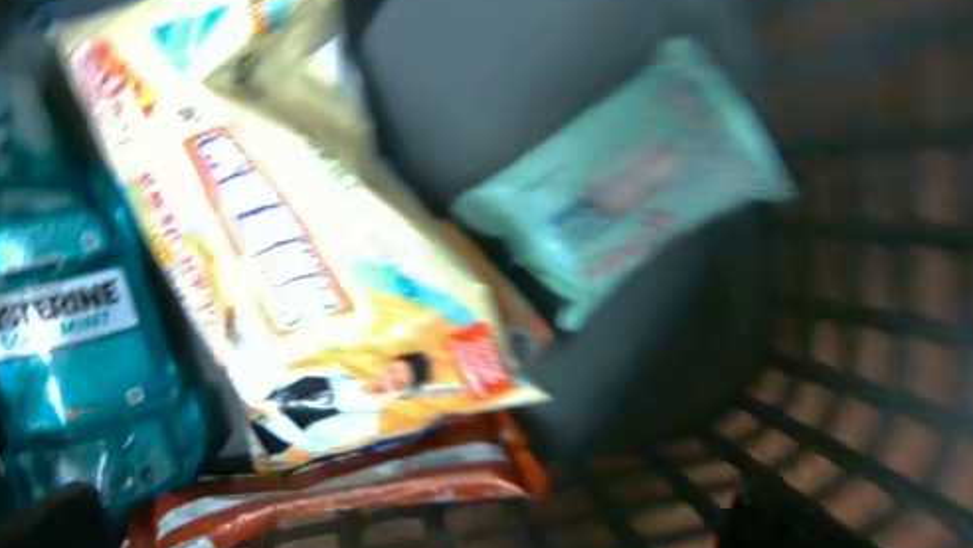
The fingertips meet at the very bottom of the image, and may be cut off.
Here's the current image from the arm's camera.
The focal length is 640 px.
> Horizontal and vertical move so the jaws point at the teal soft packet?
Right: 11.1 cm / up: 0.2 cm
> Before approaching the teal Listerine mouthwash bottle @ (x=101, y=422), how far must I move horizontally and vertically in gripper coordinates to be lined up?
Left: 12.1 cm / down: 8.5 cm
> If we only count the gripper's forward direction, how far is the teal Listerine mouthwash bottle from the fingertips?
~13.4 cm
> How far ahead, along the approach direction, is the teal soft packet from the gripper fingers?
~20.8 cm
